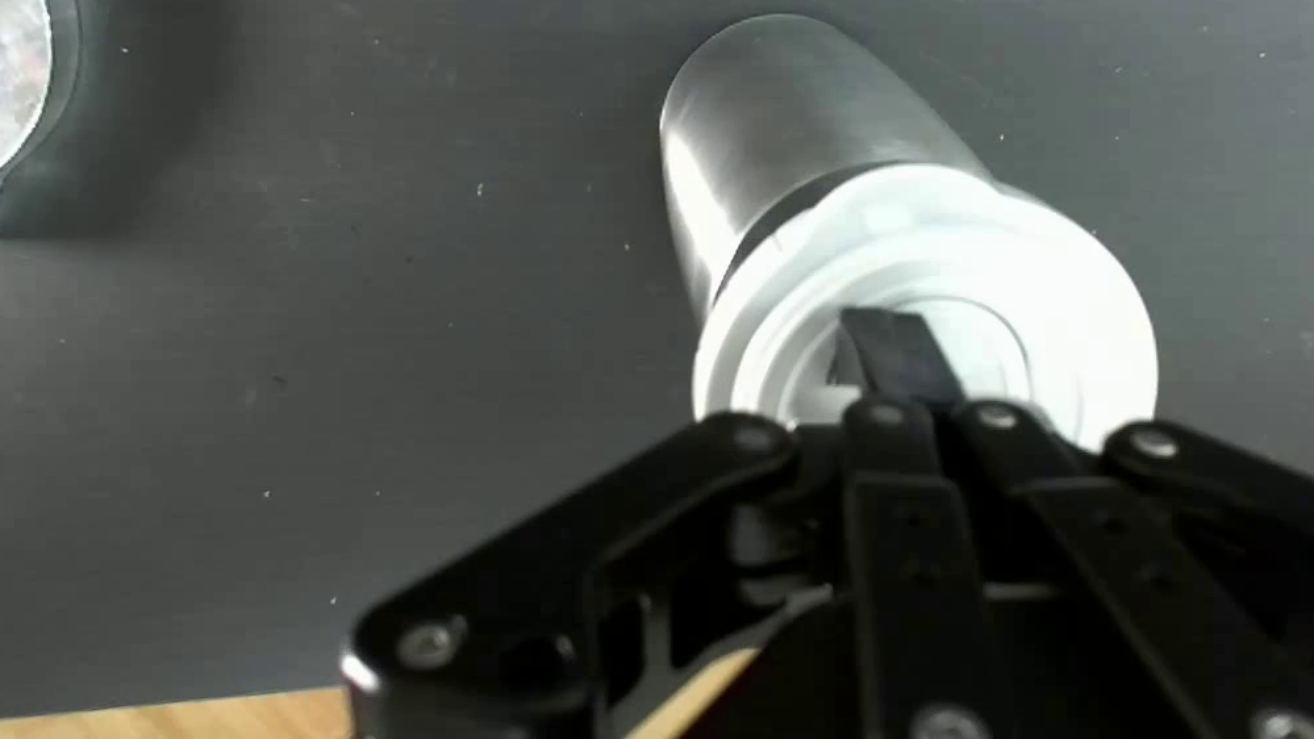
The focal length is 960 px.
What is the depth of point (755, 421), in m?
0.123
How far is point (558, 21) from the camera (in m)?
0.378
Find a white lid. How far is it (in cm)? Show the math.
Position in the image: (927, 241)
Edge pixels: (726, 283), (1147, 318)
Size in the image = sqrt((1147 - 726)^2 + (318 - 283)^2) = 422 px
Physical size ≈ 7.6 cm
Depth = focal length * physical size / size in the image = 960 * 7.6 / 422 = 17.3 cm
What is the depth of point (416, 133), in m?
0.391
